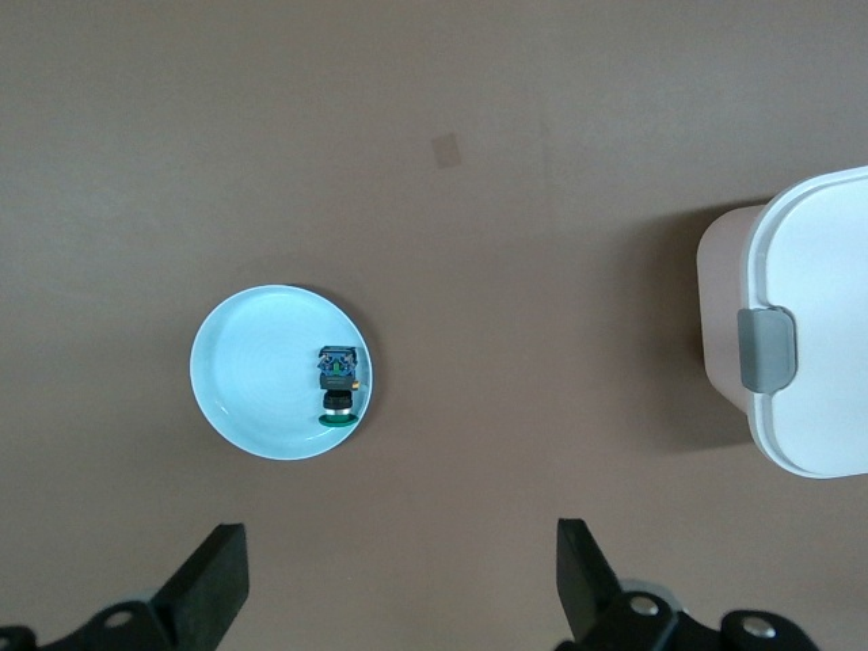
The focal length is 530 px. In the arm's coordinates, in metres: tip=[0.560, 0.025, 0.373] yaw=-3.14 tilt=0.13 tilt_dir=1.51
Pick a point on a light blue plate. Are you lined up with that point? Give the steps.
Light blue plate: at (254, 358)
Where the gripper would land: (431, 310)
Offset right in the image ≈ -0.185 m
Offset up in the image ≈ -0.047 m
Image right, in the arm's axes = (cos(yaw), sin(yaw)) = (cos(-3.14), sin(-3.14)) = (-1.000, -0.002)
Image up, in the arm's axes = (-sin(yaw), cos(yaw)) = (0.002, -1.000)
Move = offset right × image right + offset up × image up = -0.185 × (-1.000, -0.002) + (-0.047) × (0.002, -1.000) = (0.185, 0.047) m
New position = tip + move = (0.560, 0.025) + (0.185, 0.047) = (0.745, 0.072) m
Length of the move = √(0.185² + 0.047²) = 0.191 m
Lined up (within 0.02 m)? 0.191 ≥ 0.02, so no
